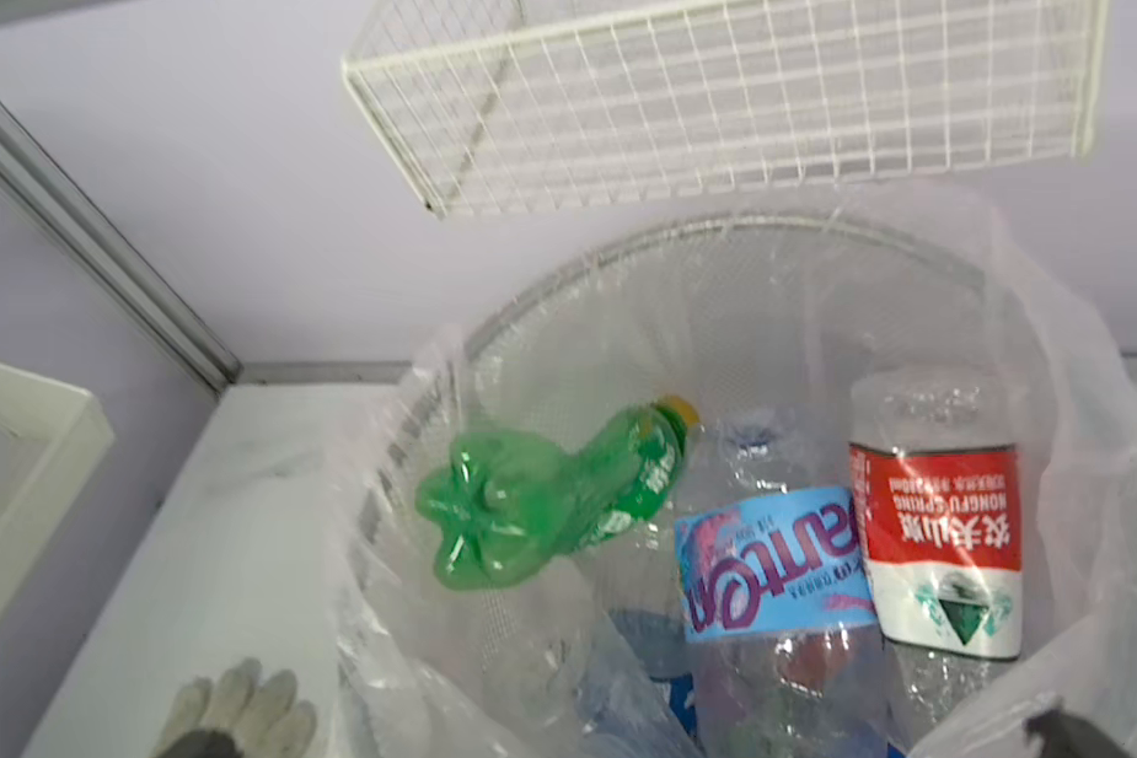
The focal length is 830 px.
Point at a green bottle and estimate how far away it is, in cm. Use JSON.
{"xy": [519, 501], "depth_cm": 33.8}
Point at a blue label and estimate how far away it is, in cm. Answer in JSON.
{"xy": [773, 573], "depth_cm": 32.5}
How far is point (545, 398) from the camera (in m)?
0.378
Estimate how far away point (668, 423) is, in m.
0.387
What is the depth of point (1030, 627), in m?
0.273
